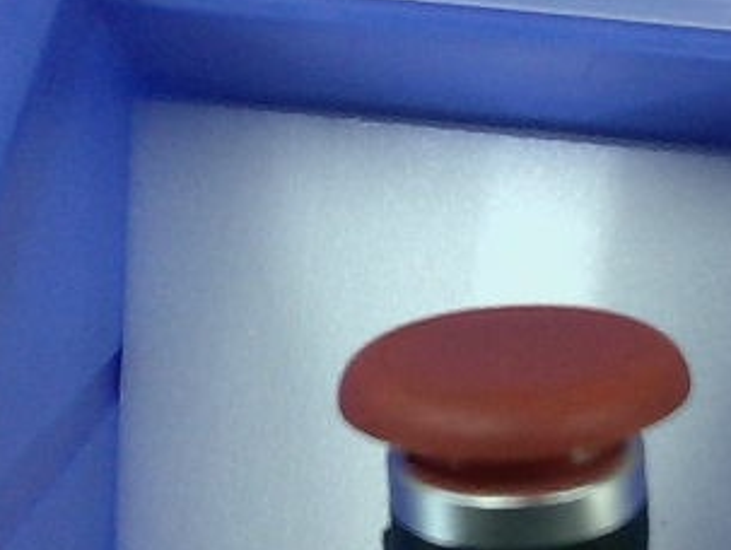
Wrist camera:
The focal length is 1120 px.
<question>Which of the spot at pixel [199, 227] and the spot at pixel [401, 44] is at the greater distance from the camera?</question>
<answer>The spot at pixel [199, 227].</answer>
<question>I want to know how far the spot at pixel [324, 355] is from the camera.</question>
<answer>24.0 centimetres.</answer>
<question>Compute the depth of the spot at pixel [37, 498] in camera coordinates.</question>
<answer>19.2 centimetres.</answer>
